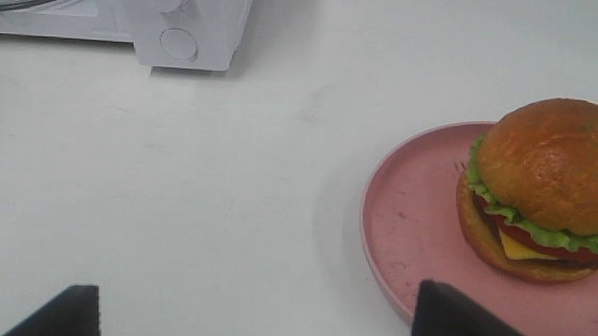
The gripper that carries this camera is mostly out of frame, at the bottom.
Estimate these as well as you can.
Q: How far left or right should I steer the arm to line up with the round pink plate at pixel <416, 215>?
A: right: 12.9 cm
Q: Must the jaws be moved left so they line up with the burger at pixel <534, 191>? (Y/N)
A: N
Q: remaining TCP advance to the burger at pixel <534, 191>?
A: 18.7 cm
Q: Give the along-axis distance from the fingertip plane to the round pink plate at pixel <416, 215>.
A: 27.2 cm
